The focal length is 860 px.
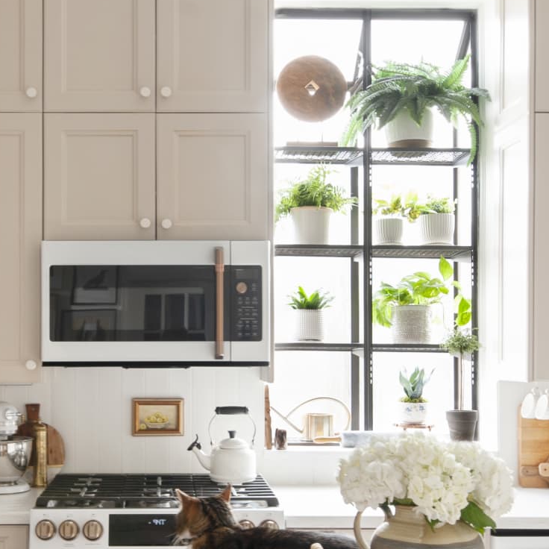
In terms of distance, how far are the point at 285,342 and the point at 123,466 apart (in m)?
0.79

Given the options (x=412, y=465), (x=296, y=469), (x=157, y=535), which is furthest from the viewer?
(x=296, y=469)

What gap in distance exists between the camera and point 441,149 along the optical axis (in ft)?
11.3

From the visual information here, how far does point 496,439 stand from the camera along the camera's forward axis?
3261 millimetres

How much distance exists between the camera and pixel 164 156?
2896 millimetres

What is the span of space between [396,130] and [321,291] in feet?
2.26

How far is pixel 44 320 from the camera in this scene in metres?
2.80

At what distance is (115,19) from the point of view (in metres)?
2.92

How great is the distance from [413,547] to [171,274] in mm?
1663

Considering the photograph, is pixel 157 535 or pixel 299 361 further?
pixel 299 361

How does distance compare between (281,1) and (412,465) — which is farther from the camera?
(281,1)

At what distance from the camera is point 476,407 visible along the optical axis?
347 centimetres

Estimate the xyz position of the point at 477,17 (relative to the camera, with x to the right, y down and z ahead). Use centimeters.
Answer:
(83, -105, 359)

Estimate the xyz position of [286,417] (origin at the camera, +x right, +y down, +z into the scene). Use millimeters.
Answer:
(46, 572, 3404)

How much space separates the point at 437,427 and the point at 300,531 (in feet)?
6.08

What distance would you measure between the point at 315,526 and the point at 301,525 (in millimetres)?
42

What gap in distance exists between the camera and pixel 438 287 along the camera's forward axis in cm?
340

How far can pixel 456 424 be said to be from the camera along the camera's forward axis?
324 cm

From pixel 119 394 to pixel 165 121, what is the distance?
101 cm

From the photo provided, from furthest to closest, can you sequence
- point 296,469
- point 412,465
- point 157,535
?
point 296,469 > point 157,535 > point 412,465

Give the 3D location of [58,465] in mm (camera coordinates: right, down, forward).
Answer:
(-788, 699, 3088)

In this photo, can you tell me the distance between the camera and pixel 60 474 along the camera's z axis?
10.1 ft

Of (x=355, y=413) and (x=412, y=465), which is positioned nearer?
(x=412, y=465)
